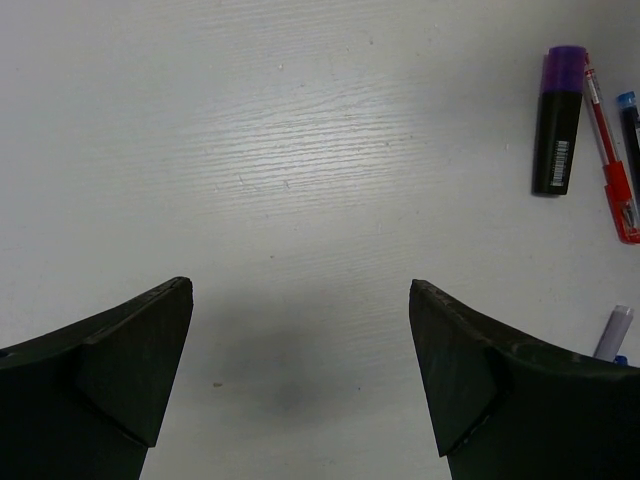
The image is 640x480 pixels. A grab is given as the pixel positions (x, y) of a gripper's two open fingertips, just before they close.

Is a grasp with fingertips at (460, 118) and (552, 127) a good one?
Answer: No

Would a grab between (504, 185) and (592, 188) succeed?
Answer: No

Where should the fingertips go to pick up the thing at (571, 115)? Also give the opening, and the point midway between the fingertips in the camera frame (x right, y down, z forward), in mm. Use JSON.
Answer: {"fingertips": [[523, 119], [582, 127]], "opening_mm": 47, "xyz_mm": [179, -89, 289]}

